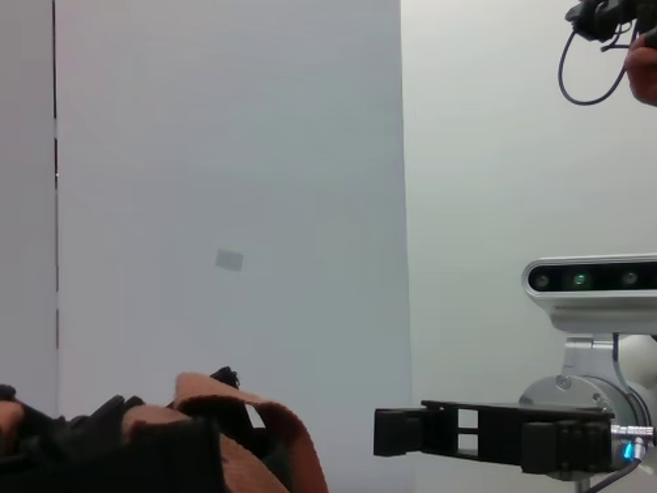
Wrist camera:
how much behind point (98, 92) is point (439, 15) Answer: 46.0 inches.
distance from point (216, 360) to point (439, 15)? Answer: 56.3 inches.
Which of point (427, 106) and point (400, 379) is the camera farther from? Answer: Point (427, 106).
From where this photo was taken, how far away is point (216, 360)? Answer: 31.7 inches.
